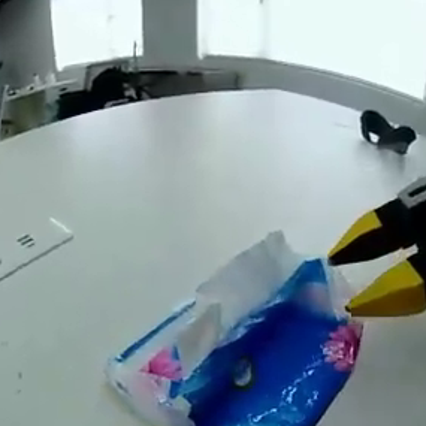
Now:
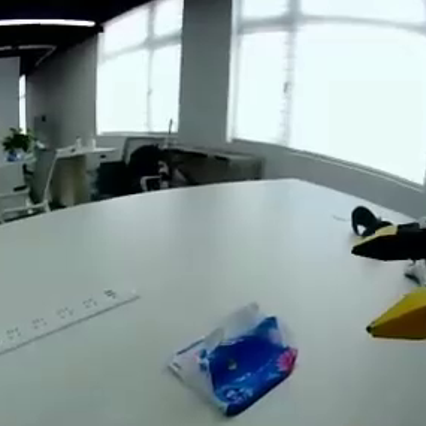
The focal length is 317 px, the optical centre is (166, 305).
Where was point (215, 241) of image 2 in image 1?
[193, 148]
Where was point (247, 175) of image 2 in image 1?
[225, 86]
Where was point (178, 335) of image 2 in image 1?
[133, 306]
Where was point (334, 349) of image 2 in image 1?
hidden
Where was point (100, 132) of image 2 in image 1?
[61, 67]
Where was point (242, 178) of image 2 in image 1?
[220, 89]
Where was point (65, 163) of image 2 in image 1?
[22, 102]
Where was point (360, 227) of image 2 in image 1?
[372, 135]
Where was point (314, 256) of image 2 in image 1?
[331, 163]
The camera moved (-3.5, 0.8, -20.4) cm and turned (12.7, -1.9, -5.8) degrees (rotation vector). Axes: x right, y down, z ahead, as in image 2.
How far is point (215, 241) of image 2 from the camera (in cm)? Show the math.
Same point in image 1: (193, 148)
Lens distortion: too large to triangulate
Estimated depth ≈ 71.8 cm
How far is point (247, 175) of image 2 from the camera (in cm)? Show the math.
Same point in image 1: (225, 86)
Lens distortion: too large to triangulate
Estimated depth ≈ 231.8 cm
